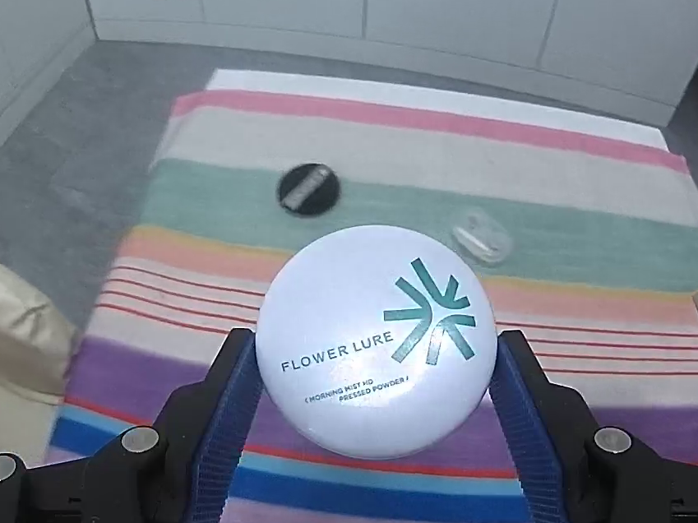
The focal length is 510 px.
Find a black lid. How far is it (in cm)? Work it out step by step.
Location: (308, 190)
Opposite edges: (276, 190), (340, 190)
Size in pixels = 340 - 276 = 64 px
Actual size ≈ 5.6 cm
Depth = focal length * actual size / size in pixels = 510 * 5.6 / 64 = 44.6 cm
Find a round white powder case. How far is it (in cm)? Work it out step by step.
Location: (376, 342)
Opposite edges: (300, 250), (451, 432)
Size in pixels = sqrt((451 - 300)^2 + (432 - 250)^2) = 236 px
Actual size ≈ 5.5 cm
Depth = focal length * actual size / size in pixels = 510 * 5.5 / 236 = 11.9 cm
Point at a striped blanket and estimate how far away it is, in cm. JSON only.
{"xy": [582, 145], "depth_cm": 51.4}
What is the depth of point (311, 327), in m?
0.111
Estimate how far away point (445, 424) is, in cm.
10.3
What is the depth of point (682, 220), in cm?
45.5
